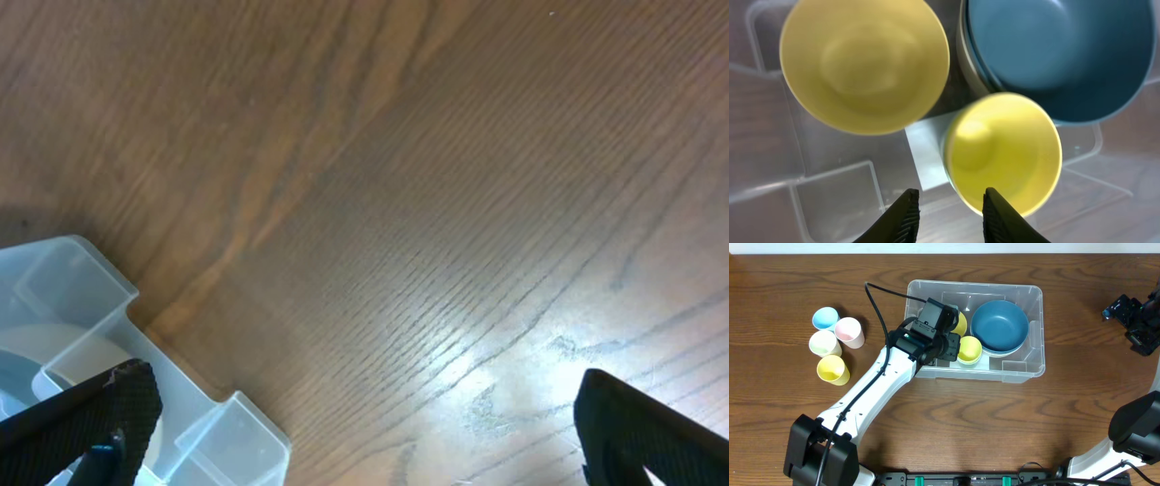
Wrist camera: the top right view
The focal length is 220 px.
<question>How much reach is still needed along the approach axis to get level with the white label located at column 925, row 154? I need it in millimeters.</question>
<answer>Approx. 123 millimeters.</answer>
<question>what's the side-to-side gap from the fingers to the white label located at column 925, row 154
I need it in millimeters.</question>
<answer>22 millimeters to the left, more or less.</answer>
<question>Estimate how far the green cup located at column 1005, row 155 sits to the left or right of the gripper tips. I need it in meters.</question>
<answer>Should be 0.053 meters to the right.</answer>
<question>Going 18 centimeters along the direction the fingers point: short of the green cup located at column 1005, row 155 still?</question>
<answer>no</answer>
